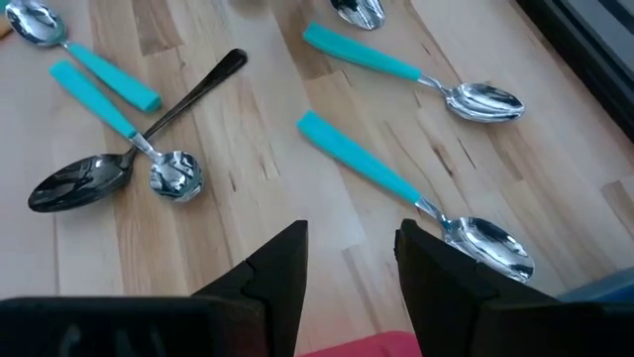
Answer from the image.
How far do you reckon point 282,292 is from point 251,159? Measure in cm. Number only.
20.0
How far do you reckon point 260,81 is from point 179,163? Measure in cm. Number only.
10.2
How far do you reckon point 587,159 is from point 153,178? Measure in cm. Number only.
33.5
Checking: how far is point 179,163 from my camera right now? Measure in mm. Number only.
239
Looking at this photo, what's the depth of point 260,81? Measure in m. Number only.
0.286
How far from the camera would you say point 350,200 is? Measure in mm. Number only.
243
